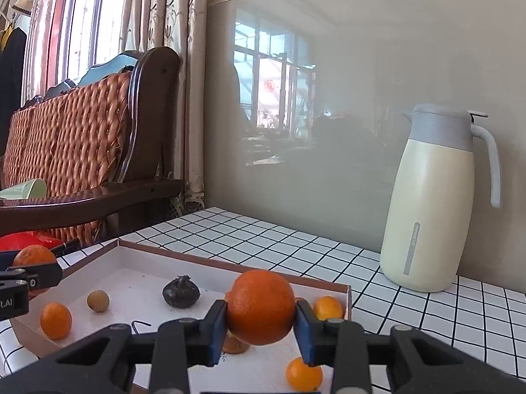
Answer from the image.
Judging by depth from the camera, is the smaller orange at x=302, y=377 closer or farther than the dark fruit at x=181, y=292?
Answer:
Closer
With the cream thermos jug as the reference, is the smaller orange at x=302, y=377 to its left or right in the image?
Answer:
Left
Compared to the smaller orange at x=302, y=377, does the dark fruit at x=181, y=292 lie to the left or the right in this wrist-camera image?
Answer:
Left
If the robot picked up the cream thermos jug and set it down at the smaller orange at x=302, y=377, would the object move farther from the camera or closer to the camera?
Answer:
Closer
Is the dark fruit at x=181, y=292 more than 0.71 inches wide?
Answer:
Yes
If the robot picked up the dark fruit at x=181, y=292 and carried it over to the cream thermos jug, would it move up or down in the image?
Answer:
Up
